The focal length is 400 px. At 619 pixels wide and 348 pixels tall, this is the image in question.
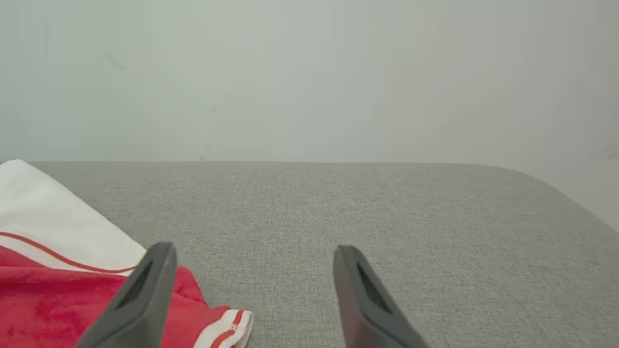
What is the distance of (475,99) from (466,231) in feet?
1.523

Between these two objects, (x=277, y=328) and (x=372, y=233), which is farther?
(x=372, y=233)

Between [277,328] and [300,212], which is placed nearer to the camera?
[277,328]

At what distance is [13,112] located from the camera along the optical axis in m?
0.645

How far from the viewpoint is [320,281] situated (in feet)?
0.858

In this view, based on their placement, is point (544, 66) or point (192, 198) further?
point (544, 66)

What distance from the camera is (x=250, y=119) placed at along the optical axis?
2.307ft

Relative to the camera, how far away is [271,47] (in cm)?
65.9

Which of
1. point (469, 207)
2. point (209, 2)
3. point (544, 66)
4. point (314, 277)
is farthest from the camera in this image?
point (544, 66)

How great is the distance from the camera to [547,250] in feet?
1.097

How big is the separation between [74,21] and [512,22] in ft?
2.299

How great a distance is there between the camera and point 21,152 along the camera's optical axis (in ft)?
2.221

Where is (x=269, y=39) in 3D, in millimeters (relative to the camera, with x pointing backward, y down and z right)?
(-654, -215, -65)

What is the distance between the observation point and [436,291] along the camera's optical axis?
0.876ft

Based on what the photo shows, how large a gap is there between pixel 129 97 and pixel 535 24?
0.680m

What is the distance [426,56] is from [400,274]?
512mm

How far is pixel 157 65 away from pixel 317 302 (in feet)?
1.778

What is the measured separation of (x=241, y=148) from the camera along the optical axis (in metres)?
0.724

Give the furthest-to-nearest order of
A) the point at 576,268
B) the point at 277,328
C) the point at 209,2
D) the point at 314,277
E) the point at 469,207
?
1. the point at 209,2
2. the point at 469,207
3. the point at 576,268
4. the point at 314,277
5. the point at 277,328

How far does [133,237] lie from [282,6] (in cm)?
47.7

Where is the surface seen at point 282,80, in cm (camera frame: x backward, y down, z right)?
(-68.3, -15.6, -4.8)

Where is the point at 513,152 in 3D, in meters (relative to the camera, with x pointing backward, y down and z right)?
(-0.801, -0.038, 0.377)

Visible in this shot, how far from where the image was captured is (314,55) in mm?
673
